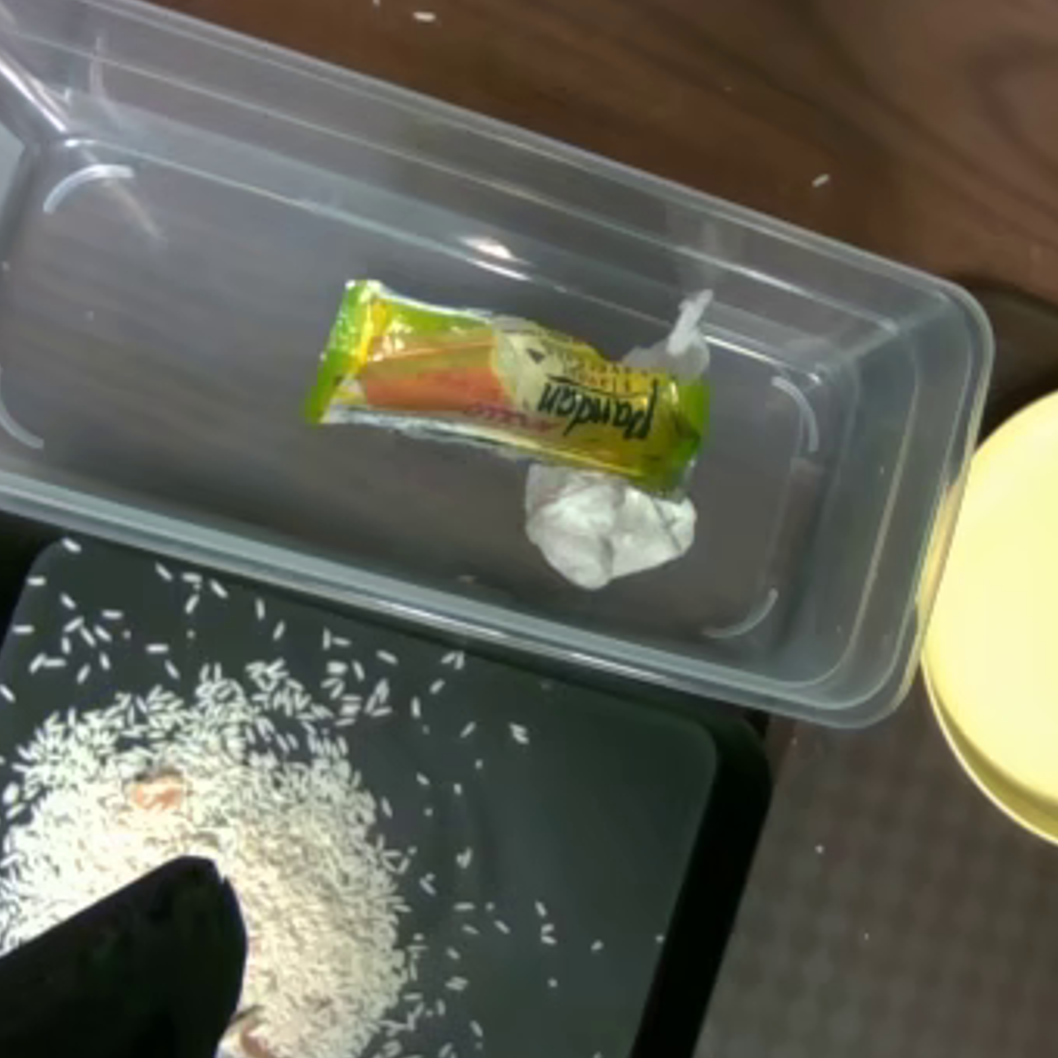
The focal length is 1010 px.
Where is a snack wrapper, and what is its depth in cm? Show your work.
Position in the image: (434, 371)
Opposite edges: (327, 347), (704, 427)
Size in pixels = √((704 - 327)² + (427 - 347)²) = 385 px
Real size ≈ 13.2 cm
Depth = focal length · real size / size in pixels = 1010 · 13.2 / 385 = 34.6 cm
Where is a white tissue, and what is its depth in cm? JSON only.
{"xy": [608, 530], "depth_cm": 34.4}
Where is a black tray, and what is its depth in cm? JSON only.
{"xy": [608, 816], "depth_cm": 37.2}
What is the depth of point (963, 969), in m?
0.392
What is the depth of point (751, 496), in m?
0.385
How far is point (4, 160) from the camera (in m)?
0.334
